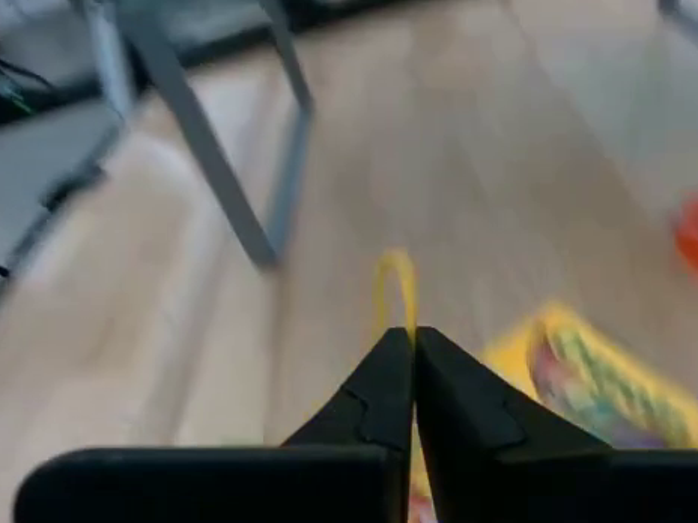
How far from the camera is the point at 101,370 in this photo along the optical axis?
0.269 meters

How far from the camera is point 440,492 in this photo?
8.0 centimetres

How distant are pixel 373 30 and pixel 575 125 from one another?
1.012ft

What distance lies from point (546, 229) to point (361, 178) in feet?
0.433

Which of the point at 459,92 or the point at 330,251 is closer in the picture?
the point at 330,251

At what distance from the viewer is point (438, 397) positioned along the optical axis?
0.078 metres

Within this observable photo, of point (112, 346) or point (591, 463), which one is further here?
point (112, 346)

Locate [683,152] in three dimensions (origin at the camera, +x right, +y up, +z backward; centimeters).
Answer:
(18.0, 5.9, -25.3)

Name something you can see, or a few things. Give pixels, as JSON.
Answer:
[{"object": "thin yellow rubber band", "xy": [394, 298]}]

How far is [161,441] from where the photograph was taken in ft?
0.729

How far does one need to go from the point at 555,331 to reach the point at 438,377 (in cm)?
11.3

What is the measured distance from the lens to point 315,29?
23.20 inches

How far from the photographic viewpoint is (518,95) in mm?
346

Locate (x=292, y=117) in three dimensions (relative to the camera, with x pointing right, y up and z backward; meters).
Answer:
(-0.049, 0.127, -0.428)

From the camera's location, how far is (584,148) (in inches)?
11.03

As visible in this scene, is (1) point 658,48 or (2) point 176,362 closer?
(2) point 176,362

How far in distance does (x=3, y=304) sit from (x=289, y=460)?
40.0cm

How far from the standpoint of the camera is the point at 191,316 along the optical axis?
27.9 cm
